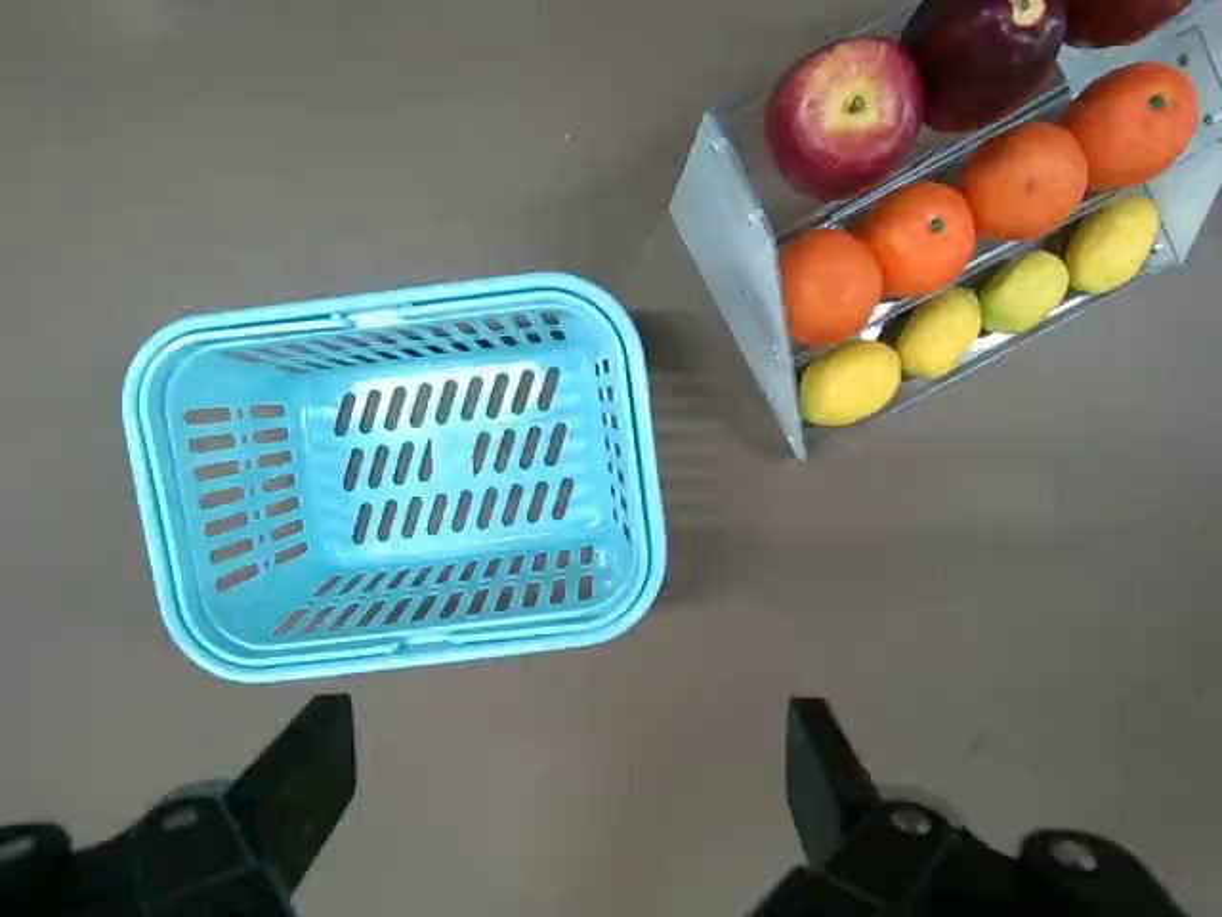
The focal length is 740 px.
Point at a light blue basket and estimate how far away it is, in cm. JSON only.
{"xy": [392, 478], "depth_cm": 63.5}
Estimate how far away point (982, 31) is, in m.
0.357
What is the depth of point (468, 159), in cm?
60.7
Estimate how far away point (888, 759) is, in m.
0.666
